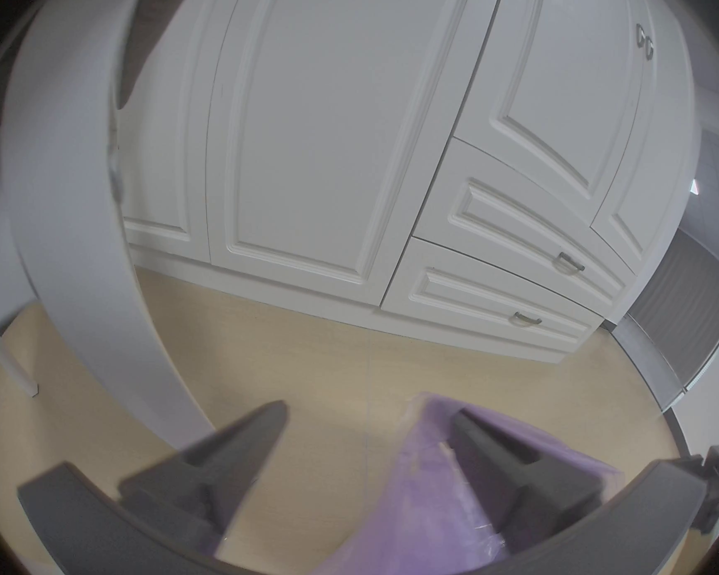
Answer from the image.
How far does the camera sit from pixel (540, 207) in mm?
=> 328
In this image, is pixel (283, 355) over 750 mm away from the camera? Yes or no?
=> no
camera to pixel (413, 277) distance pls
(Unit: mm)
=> 438
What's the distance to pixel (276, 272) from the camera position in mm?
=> 443
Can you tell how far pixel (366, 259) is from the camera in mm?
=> 420
